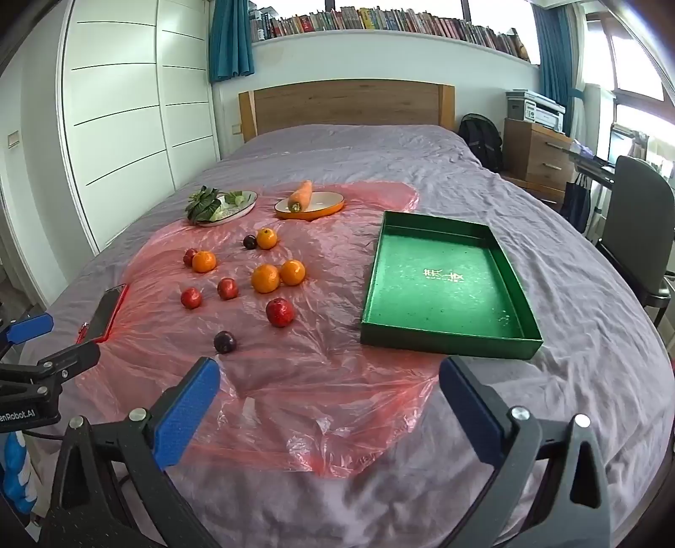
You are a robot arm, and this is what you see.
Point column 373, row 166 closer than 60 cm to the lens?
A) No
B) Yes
A
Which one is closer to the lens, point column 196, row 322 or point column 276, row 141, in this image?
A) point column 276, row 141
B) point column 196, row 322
B
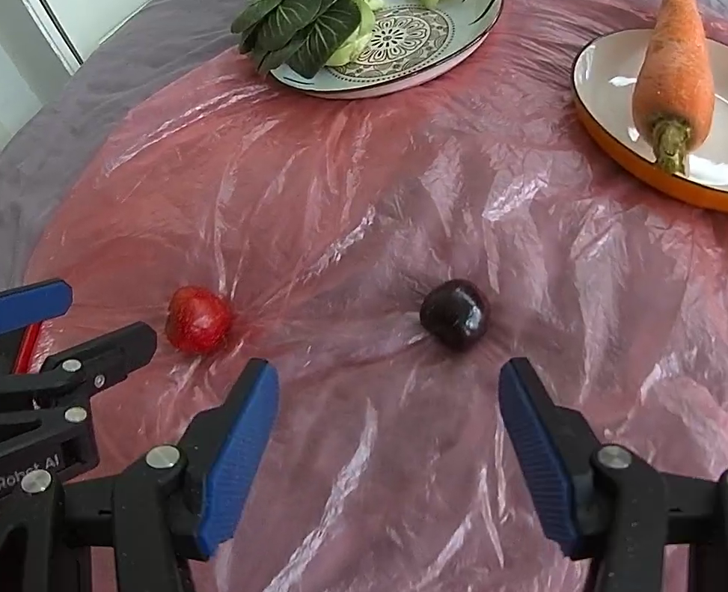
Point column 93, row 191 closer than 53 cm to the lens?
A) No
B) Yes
B
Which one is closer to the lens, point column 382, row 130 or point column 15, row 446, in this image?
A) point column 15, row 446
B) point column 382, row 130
A
